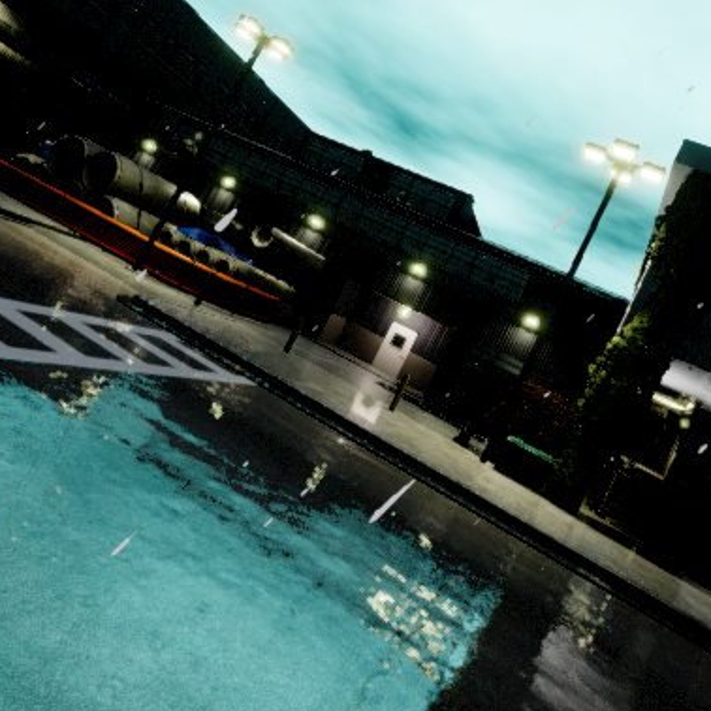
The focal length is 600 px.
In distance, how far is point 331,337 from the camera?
3127 centimetres

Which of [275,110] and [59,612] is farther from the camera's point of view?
[275,110]

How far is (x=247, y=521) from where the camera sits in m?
7.29

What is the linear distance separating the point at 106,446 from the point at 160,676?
3576mm

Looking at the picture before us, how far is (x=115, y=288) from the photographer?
18193mm

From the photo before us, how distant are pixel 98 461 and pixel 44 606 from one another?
2589 millimetres

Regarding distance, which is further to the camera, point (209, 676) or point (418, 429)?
point (418, 429)

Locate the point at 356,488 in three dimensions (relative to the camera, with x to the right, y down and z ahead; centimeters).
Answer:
(10, 211, 1043)

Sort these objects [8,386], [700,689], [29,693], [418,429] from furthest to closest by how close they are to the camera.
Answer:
[418,429] > [700,689] > [8,386] > [29,693]

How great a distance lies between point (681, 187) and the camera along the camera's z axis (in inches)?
613

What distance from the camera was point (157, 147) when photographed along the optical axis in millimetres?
35142

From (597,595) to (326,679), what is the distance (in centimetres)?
752

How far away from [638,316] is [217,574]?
13703mm

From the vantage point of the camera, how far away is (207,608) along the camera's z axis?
5401 millimetres

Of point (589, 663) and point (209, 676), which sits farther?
point (589, 663)

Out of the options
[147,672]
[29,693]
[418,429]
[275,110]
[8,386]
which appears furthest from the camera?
[275,110]

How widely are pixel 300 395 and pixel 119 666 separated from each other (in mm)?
10289

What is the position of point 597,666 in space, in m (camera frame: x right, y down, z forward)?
(3.10, 3.86, 7.88)

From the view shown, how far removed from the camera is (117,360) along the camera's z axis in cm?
1115

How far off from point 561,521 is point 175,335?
10328 mm

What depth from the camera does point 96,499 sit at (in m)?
6.27

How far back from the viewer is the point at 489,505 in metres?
12.7

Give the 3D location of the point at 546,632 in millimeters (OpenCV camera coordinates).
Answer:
(2549, 3554, 8181)
